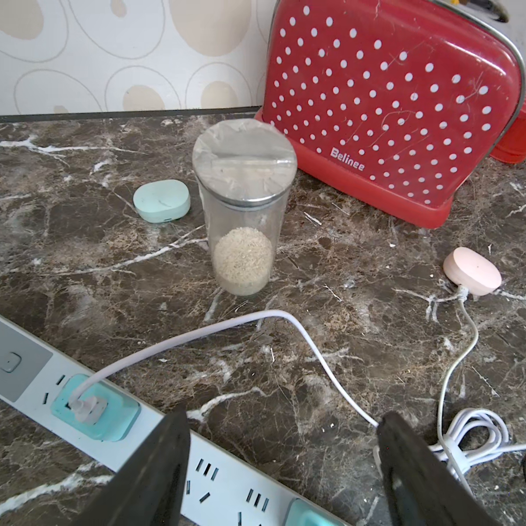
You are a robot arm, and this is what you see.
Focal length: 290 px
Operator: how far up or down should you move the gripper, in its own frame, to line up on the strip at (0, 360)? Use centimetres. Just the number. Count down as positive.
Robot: 8.0
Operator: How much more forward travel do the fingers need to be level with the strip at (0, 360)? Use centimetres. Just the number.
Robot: 11.2
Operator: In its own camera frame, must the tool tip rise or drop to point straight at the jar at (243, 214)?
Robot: up
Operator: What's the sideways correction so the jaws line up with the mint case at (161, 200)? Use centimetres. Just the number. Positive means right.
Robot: -13.0
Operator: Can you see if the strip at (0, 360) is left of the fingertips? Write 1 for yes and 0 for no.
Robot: 1
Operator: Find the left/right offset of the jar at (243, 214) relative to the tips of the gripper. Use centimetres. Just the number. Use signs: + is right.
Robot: -2.4
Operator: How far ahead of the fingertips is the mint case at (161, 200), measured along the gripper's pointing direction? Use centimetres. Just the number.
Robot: 25.5
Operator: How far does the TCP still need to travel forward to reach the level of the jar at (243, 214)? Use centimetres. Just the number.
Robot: 12.1
